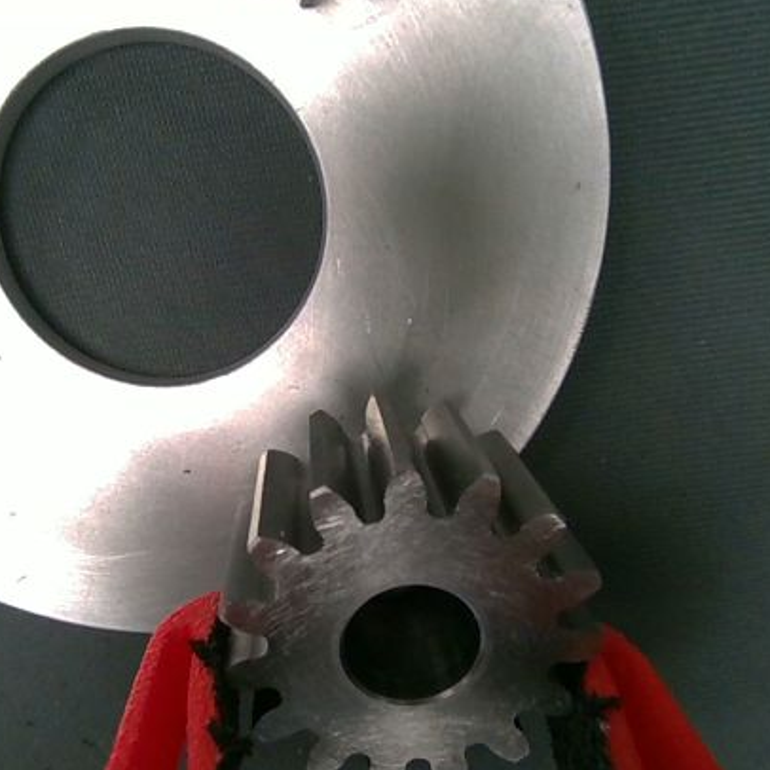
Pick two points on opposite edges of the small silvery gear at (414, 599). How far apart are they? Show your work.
True size ≈ 3.9 cm
Edge pixels: (242, 552), (596, 650)
Apparent size = √((596 - 242)² + (650 - 552)²) = 367 px
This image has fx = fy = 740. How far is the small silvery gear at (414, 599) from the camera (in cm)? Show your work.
Distance from the camera = focal length × true size / apparent size = 740 × 3.9 / 367 = 7.9 cm
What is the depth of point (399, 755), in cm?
8.3
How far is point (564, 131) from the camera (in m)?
0.105
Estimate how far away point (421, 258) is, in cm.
10.9
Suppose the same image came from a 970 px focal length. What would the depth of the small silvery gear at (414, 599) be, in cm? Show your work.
Distance from the camera = focal length × true size / apparent size = 970 × 3.9 / 367 = 10.3 cm
